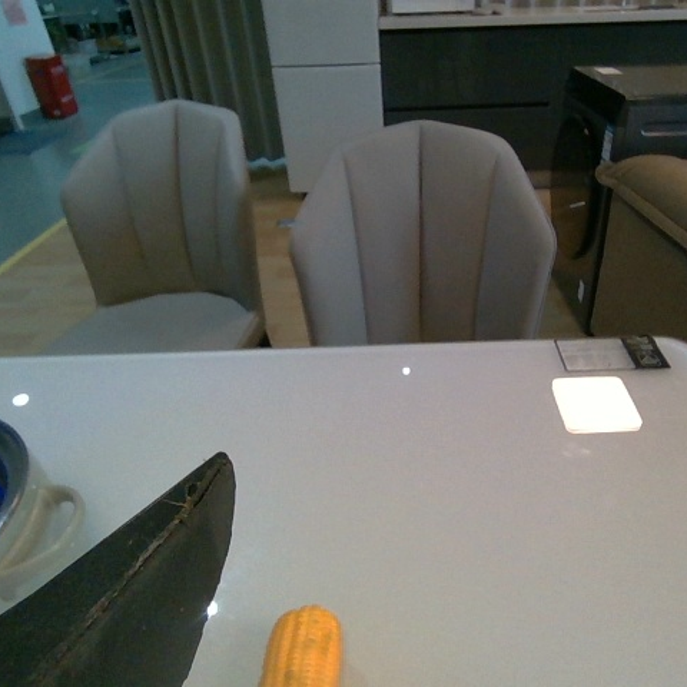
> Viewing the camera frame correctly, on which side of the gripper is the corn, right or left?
left
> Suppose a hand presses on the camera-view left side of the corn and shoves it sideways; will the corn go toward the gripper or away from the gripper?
toward the gripper
